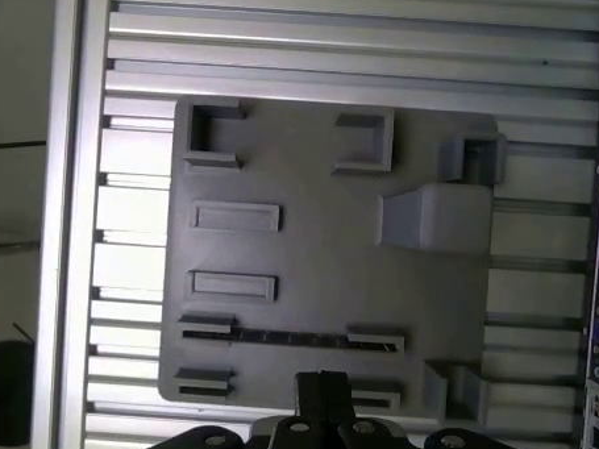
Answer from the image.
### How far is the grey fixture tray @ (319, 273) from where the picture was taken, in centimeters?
about 34.8 cm

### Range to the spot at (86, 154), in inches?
about 13.9 in

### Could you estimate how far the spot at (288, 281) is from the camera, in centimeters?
about 34.8 cm

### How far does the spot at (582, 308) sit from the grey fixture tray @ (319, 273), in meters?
about 0.183 m

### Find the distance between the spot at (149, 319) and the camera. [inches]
about 13.9 in

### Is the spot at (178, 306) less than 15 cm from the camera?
no

